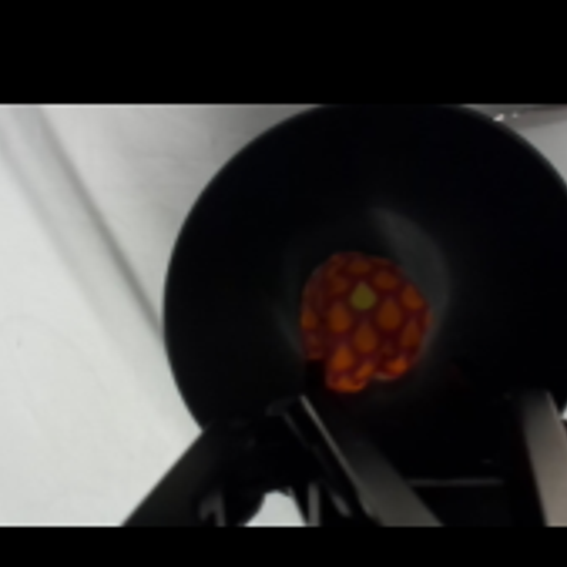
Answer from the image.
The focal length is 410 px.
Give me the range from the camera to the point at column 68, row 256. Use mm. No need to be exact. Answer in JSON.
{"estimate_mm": 229}
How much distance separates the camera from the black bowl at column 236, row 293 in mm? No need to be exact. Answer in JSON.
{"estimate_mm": 202}
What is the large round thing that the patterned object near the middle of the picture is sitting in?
A black bowl
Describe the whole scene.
A dark, round bowl sits on a pale surface, with a red object covered in orange drop-shaped marks inside it. Parts of a black and grey gripper reach in from the bottom of the view. Black bands run across the top and bottom of the picture.
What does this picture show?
A robot's gripper is over a round black bowl that holds a red and orange patterned object.
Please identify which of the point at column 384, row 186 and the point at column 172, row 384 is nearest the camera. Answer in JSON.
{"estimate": "point at column 384, row 186"}
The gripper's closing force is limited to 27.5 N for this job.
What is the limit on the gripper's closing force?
The closing force is limited to 27.5 N.
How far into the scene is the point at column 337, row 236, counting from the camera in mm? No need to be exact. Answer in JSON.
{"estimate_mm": 213}
